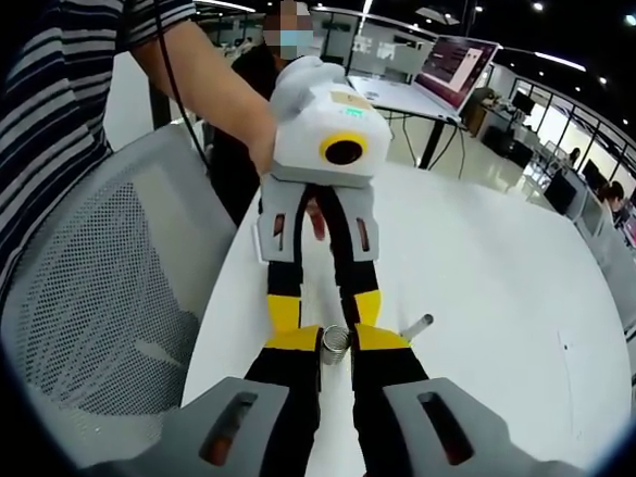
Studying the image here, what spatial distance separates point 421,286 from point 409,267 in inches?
1.29

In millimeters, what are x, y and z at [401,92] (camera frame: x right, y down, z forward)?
(236, -415, 531)

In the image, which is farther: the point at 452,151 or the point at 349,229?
the point at 452,151

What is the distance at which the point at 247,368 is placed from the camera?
192mm

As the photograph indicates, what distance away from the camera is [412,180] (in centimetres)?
47.4

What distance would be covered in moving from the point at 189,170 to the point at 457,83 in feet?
2.059

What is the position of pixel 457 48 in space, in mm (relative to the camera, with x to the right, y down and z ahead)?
(402, -554, 403)

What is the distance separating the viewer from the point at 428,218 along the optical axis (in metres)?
0.386

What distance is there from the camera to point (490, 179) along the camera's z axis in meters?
2.443

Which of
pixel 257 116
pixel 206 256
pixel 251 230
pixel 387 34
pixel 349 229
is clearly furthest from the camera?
pixel 387 34

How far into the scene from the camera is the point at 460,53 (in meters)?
0.390

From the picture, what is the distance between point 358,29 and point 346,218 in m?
5.552

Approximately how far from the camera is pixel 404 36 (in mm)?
3248

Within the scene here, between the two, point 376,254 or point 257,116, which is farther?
point 257,116

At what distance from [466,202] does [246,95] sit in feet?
1.627

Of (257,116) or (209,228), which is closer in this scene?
(257,116)

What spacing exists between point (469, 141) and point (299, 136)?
4.757m

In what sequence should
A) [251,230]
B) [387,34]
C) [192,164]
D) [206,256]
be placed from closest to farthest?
[192,164]
[206,256]
[251,230]
[387,34]

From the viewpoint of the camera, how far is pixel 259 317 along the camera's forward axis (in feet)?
0.765

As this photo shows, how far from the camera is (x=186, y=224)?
23.8 cm

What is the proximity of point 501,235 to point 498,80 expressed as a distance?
5.727 metres

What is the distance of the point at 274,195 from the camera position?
0.157 metres

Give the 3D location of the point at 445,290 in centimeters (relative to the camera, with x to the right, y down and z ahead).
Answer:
(17.6, 7.5, 28.1)
